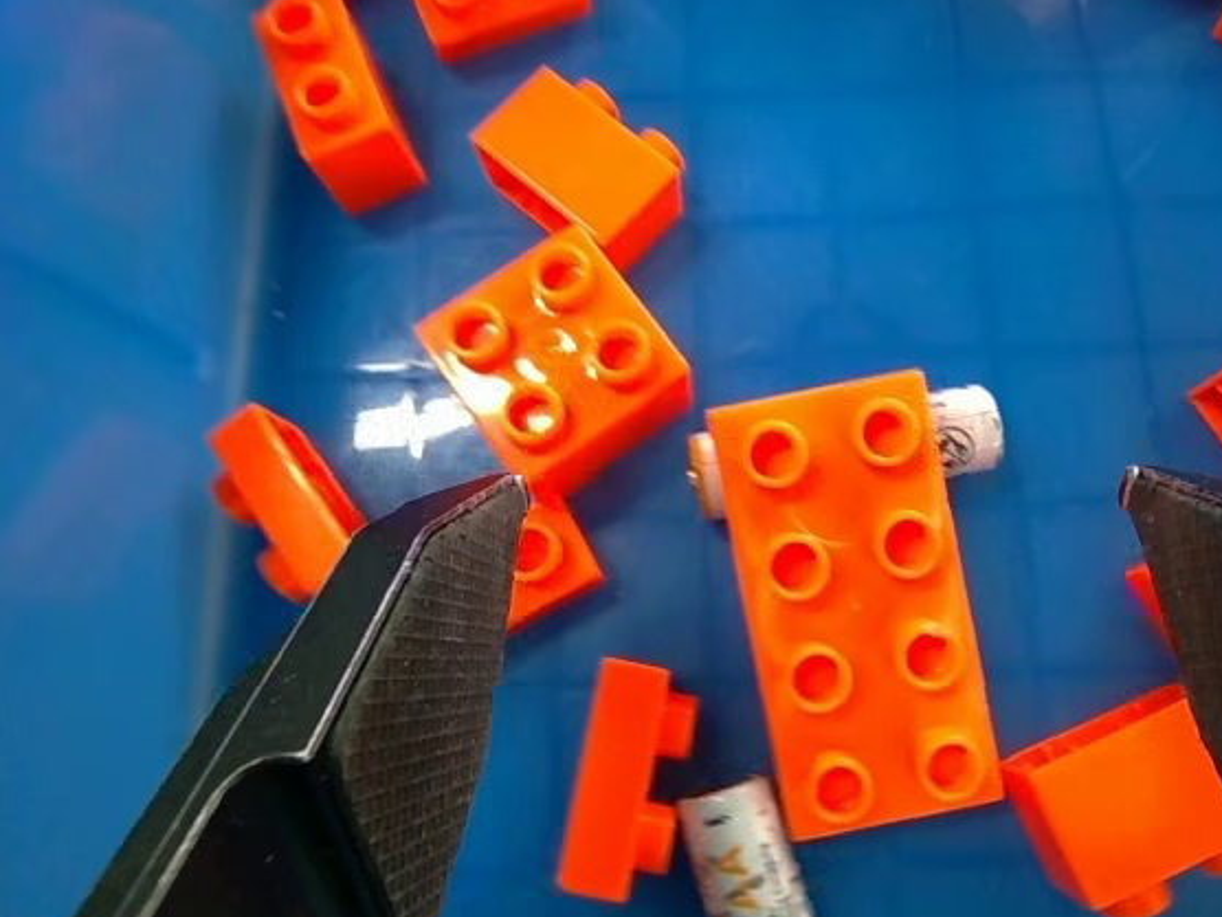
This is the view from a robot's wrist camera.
Question: If the arm reached for the image centre instead of the orange brick at [867, 660], which way would it need to shift to reach the orange brick at [867, 660], left or right?
Answer: Right.

Question: Measuring x from the photo's centre, increasing to the left, is the orange brick at [867, 660]'s horizontal error positive or negative?
Answer: Negative.

